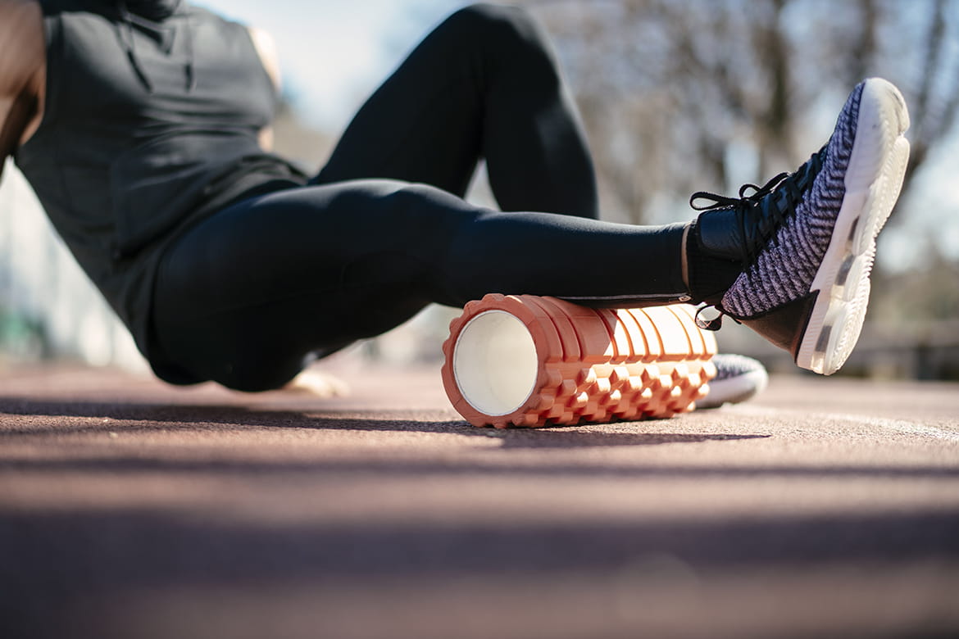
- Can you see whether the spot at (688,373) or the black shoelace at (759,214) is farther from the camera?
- The spot at (688,373).
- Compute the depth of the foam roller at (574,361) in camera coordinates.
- 1.22 m.
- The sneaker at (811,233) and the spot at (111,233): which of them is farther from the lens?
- The spot at (111,233).
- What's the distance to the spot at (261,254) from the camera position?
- 1.32 m.
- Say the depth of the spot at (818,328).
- 1.13 m.
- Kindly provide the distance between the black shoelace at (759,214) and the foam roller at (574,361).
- 0.24 m.
